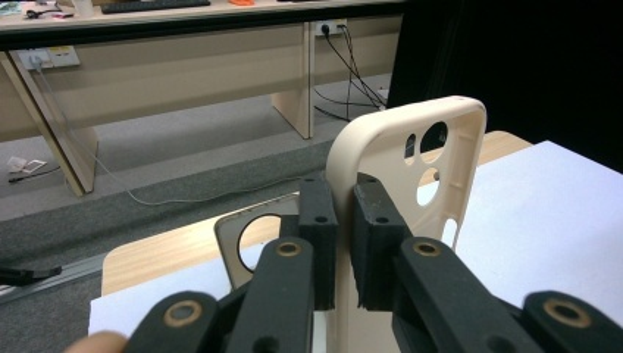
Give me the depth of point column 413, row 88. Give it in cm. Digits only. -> 156.0
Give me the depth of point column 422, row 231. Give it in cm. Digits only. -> 20.1
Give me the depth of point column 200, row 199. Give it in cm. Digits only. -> 151.4
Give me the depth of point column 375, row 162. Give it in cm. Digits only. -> 13.9
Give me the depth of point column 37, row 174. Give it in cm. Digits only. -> 167.7
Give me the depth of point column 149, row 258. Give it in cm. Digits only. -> 43.5
